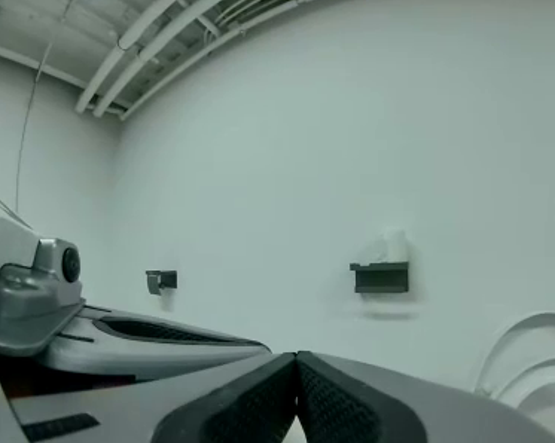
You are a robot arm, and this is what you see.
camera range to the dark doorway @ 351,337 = not in frame
